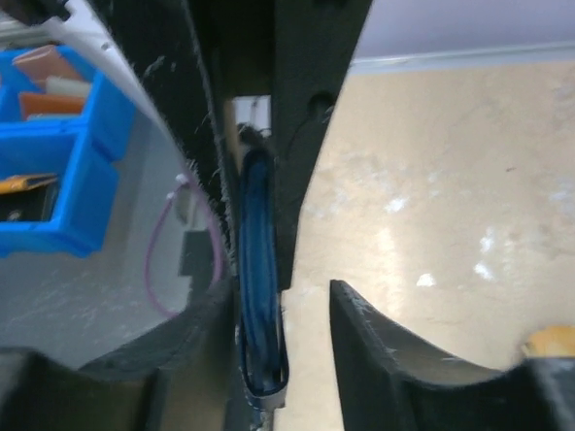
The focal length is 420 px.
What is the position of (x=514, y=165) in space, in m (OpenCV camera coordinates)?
(0.306, -0.067, 0.566)

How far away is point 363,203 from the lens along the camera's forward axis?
1.910ft

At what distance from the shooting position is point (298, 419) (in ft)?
1.586

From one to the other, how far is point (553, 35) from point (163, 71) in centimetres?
76.8

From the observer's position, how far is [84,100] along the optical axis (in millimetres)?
643

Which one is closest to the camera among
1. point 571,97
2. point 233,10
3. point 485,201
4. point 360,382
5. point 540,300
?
point 360,382

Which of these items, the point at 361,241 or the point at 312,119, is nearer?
the point at 312,119

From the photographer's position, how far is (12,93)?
66.9cm

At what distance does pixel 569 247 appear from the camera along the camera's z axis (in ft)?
1.675

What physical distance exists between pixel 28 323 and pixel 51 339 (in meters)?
0.048

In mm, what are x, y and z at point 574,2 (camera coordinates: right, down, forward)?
(425, -315, 618)

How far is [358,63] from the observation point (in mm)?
701

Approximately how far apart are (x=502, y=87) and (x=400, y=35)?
185 mm

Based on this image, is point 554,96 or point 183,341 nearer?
point 183,341

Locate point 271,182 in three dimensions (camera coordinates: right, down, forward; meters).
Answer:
(-0.005, -0.011, 0.140)

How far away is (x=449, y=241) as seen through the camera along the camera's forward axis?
21.25 inches

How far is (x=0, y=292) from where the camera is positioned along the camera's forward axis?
610mm

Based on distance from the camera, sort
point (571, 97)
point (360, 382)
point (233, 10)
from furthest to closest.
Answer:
point (571, 97) → point (233, 10) → point (360, 382)

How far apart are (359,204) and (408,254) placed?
95 mm

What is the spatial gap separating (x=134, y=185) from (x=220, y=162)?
1.849ft

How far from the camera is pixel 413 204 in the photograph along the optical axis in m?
0.569

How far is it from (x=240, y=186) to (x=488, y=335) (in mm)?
447

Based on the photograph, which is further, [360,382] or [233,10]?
[233,10]
